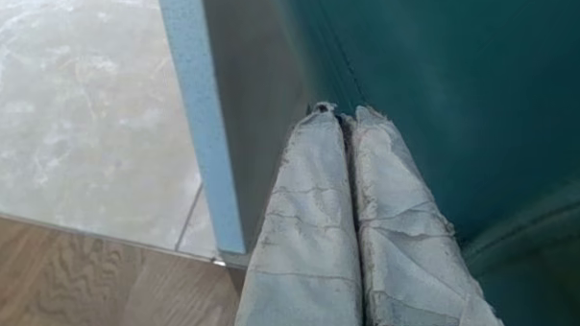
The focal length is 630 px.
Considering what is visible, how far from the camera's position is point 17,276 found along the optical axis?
2.874ft

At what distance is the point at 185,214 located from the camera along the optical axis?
931mm

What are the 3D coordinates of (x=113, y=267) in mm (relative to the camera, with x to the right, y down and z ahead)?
(-248, 149, 882)

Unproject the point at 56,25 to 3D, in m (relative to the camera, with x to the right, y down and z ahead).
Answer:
(-0.442, -0.261, 1.184)

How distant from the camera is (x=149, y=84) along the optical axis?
1.088 metres

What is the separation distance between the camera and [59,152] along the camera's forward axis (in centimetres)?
100.2

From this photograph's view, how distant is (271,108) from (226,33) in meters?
0.192

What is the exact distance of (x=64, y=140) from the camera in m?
1.018

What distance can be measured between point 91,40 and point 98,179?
322 millimetres

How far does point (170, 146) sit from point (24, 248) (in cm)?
26.6

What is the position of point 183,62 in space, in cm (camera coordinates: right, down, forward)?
(-10.1, -9.6, 60.2)

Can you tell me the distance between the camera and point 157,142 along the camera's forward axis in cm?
101.2

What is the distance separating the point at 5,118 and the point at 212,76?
0.601 metres

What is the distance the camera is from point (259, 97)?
2.406ft

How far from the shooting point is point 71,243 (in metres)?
0.906

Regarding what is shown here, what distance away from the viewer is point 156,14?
119.7 cm

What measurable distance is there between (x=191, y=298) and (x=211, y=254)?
0.071 m
